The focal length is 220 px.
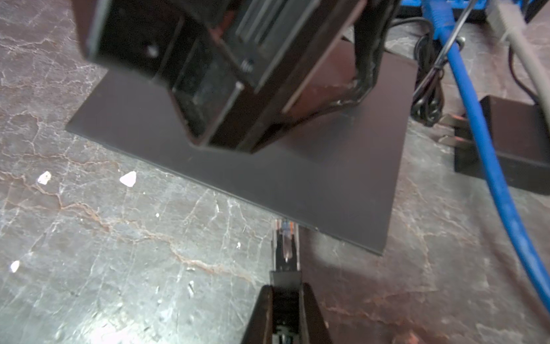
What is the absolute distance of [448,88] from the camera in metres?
0.14

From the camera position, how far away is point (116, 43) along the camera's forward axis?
46 mm

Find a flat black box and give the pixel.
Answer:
(278, 170)

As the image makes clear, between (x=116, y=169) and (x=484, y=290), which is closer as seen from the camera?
(x=484, y=290)

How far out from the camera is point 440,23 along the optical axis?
0.435 feet

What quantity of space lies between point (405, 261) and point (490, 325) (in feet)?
0.14

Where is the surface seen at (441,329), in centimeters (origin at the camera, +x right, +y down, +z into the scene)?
(7.7, 6.8, 10.1)

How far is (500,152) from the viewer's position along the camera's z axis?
10.2 centimetres

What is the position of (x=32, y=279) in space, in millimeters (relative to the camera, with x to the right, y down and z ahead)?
(-120, 50, 114)

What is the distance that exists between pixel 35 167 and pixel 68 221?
0.04 metres

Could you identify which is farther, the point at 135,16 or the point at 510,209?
the point at 510,209

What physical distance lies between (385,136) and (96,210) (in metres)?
0.16

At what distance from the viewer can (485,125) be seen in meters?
0.11

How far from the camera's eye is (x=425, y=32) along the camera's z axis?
16.2 cm

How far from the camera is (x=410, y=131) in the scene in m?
0.14

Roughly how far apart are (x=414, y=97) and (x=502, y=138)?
4.4 cm

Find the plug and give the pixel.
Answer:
(286, 243)

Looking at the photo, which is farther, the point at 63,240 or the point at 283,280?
the point at 63,240

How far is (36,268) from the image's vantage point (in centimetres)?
11.6
